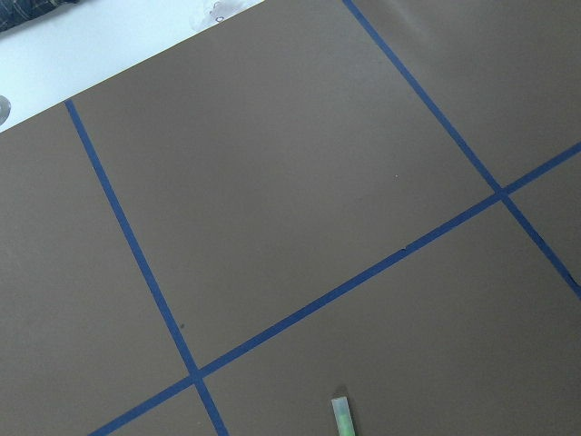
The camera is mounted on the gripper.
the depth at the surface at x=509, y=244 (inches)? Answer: Approximately 18.8 in.
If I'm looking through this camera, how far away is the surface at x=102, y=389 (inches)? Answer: Maybe 17.9 in.
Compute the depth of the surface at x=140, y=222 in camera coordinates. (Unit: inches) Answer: I'd say 20.0 in.
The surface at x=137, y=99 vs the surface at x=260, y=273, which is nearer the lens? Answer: Pretty sure it's the surface at x=260, y=273.
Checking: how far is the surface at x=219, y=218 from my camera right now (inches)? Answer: Around 19.9 in.
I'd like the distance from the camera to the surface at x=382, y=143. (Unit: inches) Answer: About 20.6 in from the camera.
